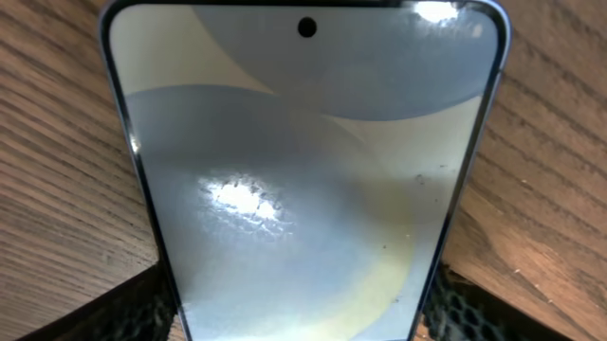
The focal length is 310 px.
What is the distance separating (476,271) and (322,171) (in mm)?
68

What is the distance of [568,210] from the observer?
89 mm

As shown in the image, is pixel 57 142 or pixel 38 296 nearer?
pixel 57 142

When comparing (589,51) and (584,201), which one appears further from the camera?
(584,201)

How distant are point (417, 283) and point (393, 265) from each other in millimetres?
11

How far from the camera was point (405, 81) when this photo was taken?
6.2 centimetres

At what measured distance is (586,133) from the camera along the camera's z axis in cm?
7.7

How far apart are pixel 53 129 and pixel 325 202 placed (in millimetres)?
67

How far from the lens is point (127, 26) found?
0.056 meters

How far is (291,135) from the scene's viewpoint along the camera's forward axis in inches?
2.62

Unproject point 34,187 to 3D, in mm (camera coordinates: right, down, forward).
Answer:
(-70, 4, 79)

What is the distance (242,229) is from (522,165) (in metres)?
0.075

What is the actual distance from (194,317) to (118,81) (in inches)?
2.87

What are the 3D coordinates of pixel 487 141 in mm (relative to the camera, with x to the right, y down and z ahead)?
(46, -7, 77)

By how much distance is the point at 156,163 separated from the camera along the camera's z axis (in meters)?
0.069

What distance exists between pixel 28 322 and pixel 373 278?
117 mm

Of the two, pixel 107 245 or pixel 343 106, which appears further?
pixel 107 245

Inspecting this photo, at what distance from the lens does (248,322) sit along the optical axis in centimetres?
9.8

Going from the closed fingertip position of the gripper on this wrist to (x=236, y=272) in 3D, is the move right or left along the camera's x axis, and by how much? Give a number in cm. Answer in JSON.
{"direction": "left", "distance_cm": 1.8}

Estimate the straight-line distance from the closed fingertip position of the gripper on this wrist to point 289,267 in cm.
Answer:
1.2

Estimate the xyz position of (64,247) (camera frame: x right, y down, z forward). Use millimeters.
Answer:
(-70, 22, 89)

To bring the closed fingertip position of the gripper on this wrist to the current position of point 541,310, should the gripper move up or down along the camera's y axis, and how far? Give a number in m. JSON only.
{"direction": "down", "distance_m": 0.017}

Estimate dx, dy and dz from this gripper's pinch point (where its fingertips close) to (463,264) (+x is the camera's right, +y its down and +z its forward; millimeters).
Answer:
(52, -4, 3)

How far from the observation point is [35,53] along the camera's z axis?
2.50 inches

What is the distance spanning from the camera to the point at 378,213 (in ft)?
0.253
